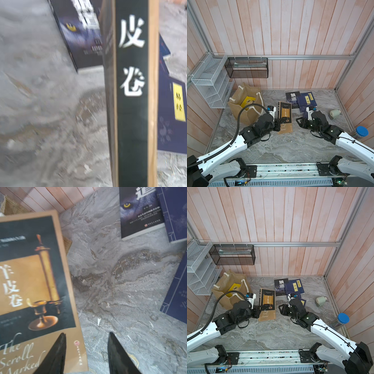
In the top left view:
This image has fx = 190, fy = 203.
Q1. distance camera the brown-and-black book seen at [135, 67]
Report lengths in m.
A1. It's about 0.051 m away.

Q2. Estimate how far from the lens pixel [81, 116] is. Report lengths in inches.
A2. It's about 14.2 in away.

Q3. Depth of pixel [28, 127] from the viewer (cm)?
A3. Depth: 32.7 cm.

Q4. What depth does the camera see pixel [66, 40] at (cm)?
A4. About 41.9 cm.

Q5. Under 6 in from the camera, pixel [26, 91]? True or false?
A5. false

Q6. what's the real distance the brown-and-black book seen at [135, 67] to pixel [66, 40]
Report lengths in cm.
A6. Straight line: 38.4 cm.

